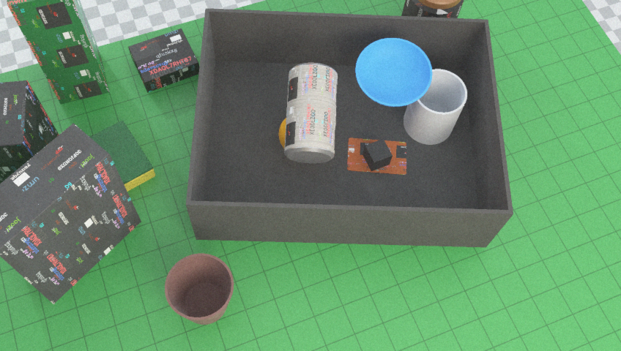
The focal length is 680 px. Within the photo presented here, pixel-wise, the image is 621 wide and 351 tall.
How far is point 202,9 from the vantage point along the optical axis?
2144mm

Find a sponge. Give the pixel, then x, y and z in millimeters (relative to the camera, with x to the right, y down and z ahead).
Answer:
(125, 154), at (-257, -29, 942)

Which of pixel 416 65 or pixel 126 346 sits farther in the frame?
pixel 416 65

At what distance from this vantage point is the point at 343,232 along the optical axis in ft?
2.93

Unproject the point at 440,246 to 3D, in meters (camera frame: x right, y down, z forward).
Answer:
(0.180, 0.098, 0.936)

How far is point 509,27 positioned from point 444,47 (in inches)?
6.55

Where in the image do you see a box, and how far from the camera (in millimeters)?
(164,60), 1015 millimeters

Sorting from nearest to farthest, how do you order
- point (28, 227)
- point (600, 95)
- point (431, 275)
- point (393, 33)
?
point (28, 227), point (431, 275), point (393, 33), point (600, 95)

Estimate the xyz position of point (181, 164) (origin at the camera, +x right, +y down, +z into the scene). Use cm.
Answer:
(-18.5, -1.5, 97.2)

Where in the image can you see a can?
[311,113]

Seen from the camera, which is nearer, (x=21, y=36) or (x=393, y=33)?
(x=393, y=33)

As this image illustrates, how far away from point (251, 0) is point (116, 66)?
1199mm

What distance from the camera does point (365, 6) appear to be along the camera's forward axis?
3.657 feet

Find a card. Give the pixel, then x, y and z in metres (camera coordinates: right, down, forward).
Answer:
[362,164], at (0.075, -0.015, 0.982)

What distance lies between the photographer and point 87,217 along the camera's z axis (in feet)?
2.63

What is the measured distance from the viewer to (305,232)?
0.89 meters

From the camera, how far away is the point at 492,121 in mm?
909

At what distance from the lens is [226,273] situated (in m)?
0.84

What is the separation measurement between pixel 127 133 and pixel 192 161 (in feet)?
0.55

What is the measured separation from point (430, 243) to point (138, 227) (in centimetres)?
40.0

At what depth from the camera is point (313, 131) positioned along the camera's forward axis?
34.05 inches
